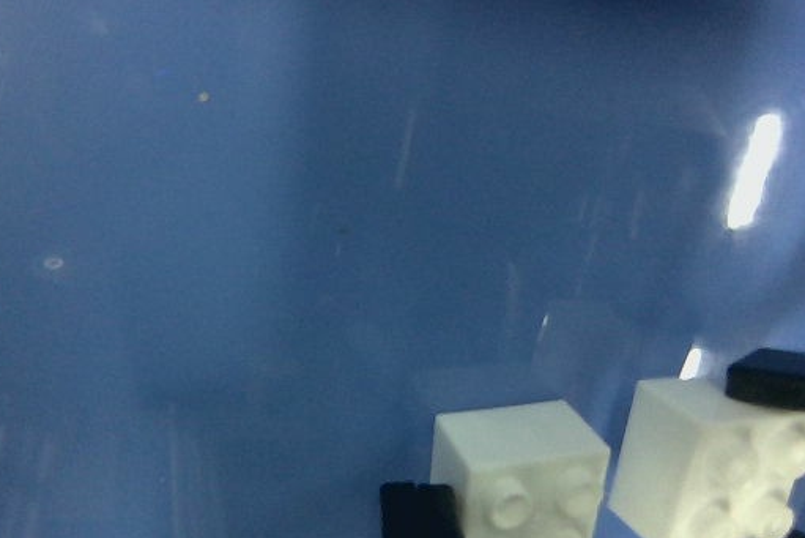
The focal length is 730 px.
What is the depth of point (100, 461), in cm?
14.4
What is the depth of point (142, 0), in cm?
11.6
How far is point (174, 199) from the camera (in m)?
0.13
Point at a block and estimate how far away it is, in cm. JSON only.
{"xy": [523, 469], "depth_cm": 14.7}
